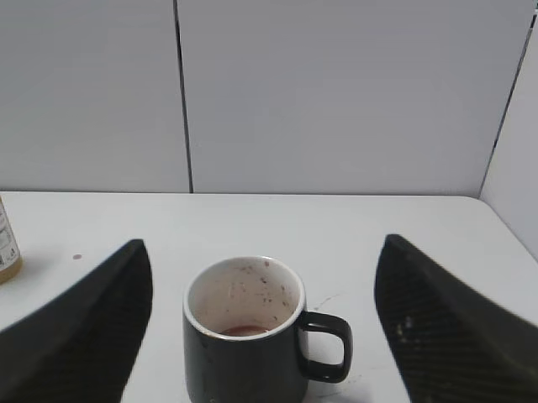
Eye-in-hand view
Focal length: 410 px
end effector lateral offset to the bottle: 0.25m left
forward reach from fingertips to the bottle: 0.25m
